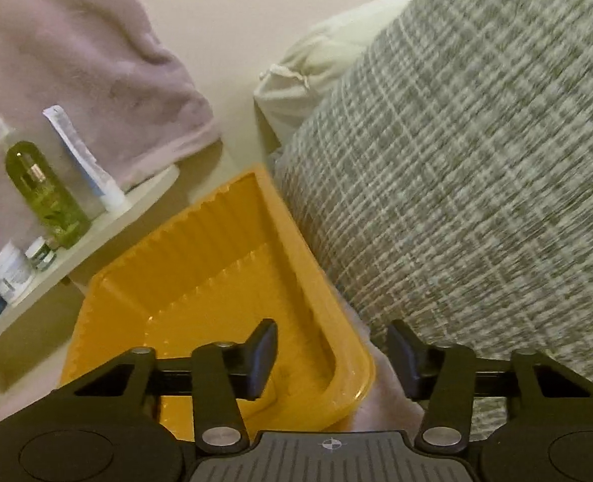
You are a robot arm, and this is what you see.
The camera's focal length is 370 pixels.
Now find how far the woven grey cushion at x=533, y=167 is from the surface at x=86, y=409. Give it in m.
0.173 m.
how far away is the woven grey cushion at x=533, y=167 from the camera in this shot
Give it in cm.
13.6 cm.
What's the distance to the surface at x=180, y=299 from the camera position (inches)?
14.0 in.
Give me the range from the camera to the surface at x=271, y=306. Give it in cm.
27.8 cm.
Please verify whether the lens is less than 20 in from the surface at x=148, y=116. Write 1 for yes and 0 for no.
1
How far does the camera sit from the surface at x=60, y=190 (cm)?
35.6 cm.
